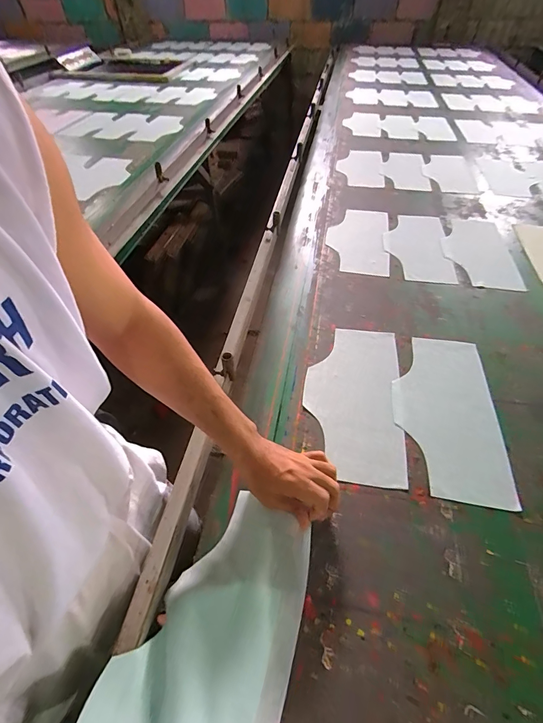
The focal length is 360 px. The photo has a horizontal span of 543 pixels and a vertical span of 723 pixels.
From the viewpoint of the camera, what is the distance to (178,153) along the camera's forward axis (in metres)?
1.328

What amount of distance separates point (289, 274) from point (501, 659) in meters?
0.747

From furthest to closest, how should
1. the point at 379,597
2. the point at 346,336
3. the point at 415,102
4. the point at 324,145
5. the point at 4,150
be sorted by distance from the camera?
the point at 415,102 > the point at 324,145 > the point at 346,336 > the point at 379,597 > the point at 4,150

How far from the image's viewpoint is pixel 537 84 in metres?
1.830

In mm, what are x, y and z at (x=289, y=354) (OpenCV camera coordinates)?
(34, -13, 686)

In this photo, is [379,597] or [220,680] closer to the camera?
[220,680]

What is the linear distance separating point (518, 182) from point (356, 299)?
84.6 cm

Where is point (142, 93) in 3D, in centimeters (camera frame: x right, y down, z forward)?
(-62.4, -130.0, 174.7)

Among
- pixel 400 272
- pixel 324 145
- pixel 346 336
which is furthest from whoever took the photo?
pixel 324 145

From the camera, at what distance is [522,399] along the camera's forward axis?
0.608 m

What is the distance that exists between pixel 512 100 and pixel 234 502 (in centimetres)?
215.1

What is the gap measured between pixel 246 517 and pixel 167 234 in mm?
1464

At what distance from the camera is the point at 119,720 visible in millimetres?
338

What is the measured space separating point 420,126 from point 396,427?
4.986ft

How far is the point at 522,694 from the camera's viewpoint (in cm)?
36.6

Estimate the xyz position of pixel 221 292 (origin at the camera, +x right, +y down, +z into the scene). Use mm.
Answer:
(-306, -420, 2186)

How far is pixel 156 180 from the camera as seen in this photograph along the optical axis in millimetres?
1134

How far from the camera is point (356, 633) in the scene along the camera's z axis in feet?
1.323

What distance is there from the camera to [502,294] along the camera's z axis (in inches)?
30.94

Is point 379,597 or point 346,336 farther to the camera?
point 346,336

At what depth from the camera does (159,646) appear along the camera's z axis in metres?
0.391

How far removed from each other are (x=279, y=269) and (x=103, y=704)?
2.581 feet

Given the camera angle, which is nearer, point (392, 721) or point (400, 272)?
point (392, 721)
